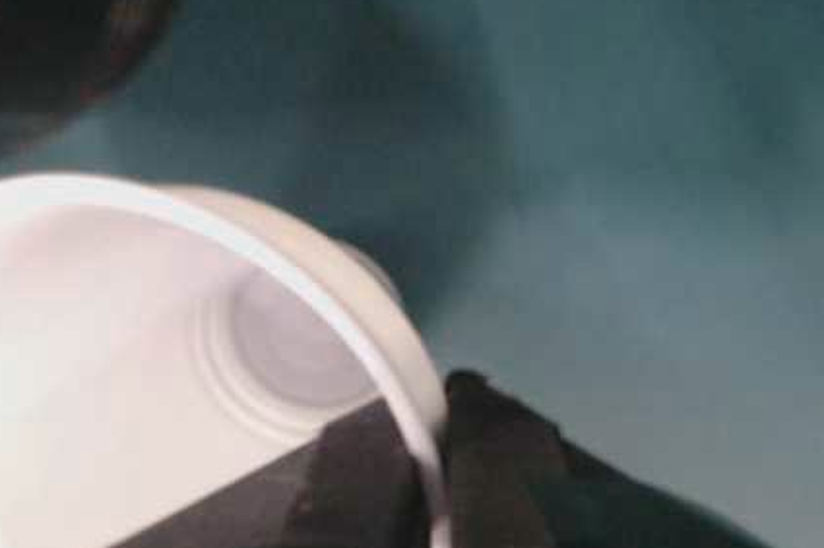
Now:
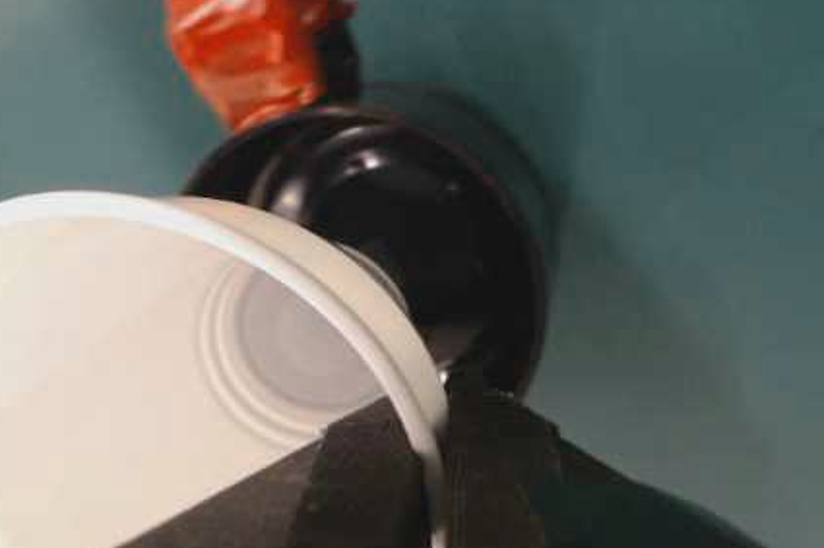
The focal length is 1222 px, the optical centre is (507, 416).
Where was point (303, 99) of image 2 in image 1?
out of view
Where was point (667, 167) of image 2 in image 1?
out of view
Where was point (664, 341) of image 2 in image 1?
[388, 31]
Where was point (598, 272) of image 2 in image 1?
out of view
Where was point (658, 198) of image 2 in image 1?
out of view
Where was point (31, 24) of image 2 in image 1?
out of view
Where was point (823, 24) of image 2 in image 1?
out of view
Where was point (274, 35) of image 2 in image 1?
out of view
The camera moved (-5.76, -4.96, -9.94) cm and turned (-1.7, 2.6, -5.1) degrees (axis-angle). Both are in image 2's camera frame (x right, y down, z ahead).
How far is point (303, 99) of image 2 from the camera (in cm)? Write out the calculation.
In image 1: out of view, so can't triangulate
Depth ≈ 21.3 cm
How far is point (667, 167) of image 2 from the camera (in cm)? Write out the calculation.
In image 1: out of view, so can't triangulate
Depth ≈ 27.1 cm
